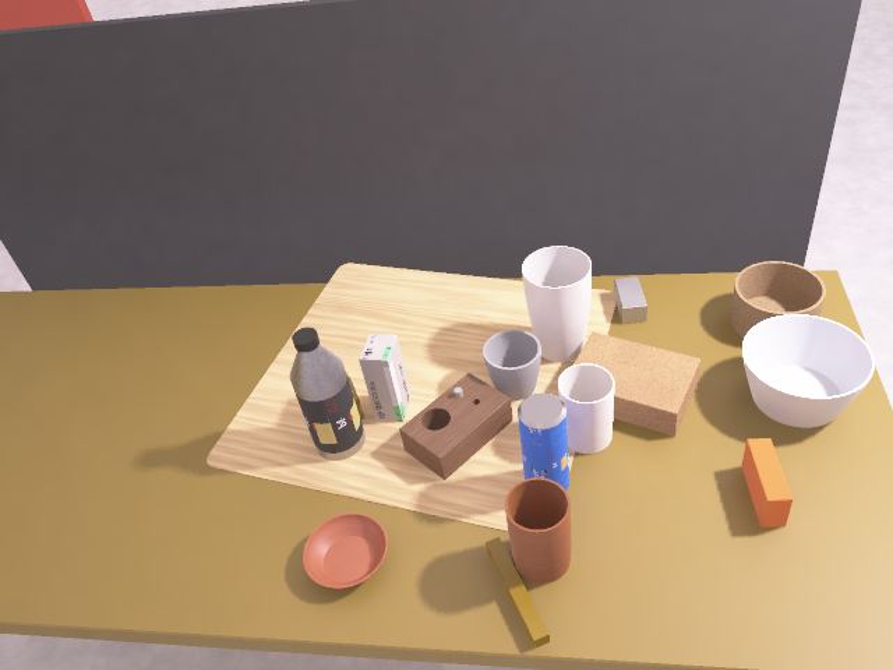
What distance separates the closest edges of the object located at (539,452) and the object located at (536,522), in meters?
about 0.041 m
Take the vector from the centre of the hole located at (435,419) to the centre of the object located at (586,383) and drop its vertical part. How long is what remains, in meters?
about 0.187 m
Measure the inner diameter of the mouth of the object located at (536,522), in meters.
about 0.062 m
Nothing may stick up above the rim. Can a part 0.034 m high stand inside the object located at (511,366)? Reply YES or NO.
YES
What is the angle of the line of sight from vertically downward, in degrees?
about 49°
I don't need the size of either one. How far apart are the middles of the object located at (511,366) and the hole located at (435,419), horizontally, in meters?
about 0.134 m
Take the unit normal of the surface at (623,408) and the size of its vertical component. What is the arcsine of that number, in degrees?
about 0°
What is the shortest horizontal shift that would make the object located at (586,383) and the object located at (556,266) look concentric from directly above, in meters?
about 0.167 m
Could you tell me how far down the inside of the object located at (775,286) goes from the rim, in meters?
about 0.059 m
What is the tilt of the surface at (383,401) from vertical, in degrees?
about 0°
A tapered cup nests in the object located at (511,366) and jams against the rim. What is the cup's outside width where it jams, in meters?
about 0.068 m
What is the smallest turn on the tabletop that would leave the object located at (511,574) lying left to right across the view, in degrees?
about 69°
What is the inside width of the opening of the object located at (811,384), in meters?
about 0.141 m
